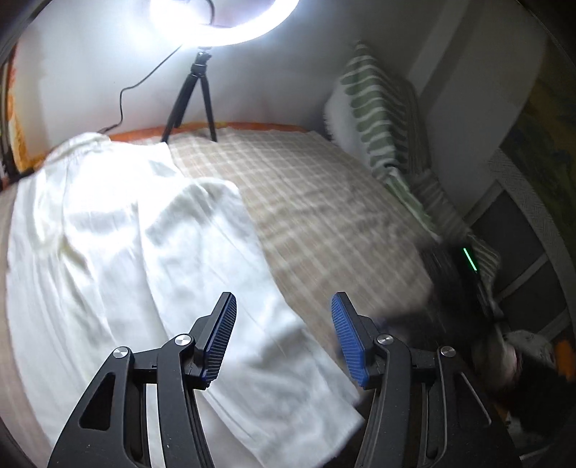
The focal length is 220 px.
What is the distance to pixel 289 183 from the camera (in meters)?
0.438

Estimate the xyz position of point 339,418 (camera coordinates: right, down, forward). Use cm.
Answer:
(5.1, 18.0, 15.8)

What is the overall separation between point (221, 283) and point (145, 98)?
1.485 feet

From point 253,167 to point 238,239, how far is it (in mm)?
211

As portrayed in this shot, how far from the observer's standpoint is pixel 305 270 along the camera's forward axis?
30.1 centimetres

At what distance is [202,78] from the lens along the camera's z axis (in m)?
0.350

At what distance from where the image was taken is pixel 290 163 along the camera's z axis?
0.500 metres

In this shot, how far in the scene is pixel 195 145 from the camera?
0.423m

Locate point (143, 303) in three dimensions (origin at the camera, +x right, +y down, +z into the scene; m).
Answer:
(-0.146, 0.069, 0.182)

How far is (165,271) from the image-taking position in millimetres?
213

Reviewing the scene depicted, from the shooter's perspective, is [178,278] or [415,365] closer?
[415,365]

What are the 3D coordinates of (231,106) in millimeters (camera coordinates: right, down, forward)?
(-155, -352, 528)

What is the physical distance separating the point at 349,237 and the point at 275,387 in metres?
0.287

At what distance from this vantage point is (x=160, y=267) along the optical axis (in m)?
0.214

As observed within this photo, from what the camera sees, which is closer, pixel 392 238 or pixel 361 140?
pixel 392 238

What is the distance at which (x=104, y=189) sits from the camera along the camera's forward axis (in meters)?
0.244

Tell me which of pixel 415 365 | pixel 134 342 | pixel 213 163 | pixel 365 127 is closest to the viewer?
pixel 415 365

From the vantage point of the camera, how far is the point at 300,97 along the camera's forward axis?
0.640m

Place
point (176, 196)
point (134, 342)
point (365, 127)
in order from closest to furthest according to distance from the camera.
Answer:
1. point (134, 342)
2. point (176, 196)
3. point (365, 127)

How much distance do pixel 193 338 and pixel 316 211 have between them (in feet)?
1.149

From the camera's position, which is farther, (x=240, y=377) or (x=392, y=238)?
(x=392, y=238)

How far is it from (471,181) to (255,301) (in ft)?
5.049

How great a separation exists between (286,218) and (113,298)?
27.5cm
